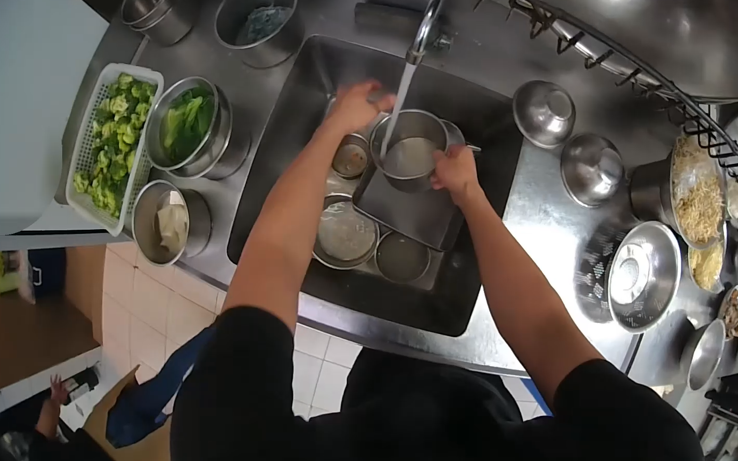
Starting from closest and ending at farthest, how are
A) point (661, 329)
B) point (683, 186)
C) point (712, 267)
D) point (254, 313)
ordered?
point (254, 313)
point (683, 186)
point (712, 267)
point (661, 329)

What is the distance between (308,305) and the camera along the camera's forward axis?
606 mm

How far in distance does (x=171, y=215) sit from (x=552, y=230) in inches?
38.78

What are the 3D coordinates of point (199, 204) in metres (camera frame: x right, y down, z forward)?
(-0.352, -0.044, 0.591)

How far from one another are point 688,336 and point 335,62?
1300 mm

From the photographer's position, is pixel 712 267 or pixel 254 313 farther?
pixel 712 267

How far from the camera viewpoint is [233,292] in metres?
0.317

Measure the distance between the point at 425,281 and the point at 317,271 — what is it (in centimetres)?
31.5

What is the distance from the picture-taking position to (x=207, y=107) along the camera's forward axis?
48.3 cm

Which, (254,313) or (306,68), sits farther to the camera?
(306,68)

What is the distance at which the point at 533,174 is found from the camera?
0.581 meters

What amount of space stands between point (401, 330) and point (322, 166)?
345 millimetres

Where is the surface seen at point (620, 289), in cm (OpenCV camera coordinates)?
(60.7, 16.9, 60.0)

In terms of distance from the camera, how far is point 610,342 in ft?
1.902

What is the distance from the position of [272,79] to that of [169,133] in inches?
9.69

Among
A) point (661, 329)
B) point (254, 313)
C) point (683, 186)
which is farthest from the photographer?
point (661, 329)

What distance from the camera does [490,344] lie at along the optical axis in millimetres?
603

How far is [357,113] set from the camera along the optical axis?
1.708 ft

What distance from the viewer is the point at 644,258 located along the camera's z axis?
569mm

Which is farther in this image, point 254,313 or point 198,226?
point 198,226

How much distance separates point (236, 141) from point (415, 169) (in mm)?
400

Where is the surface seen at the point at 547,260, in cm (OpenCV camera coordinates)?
(46.1, 9.0, 73.9)

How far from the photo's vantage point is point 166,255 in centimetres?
59.2
